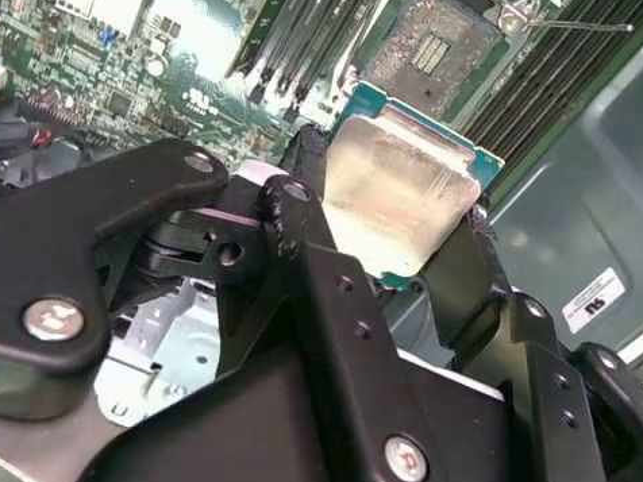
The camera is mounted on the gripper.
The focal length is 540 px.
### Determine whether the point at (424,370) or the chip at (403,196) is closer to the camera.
the point at (424,370)

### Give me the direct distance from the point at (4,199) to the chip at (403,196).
9.4cm

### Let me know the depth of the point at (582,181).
26.4cm

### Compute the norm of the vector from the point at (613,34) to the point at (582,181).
7.6cm

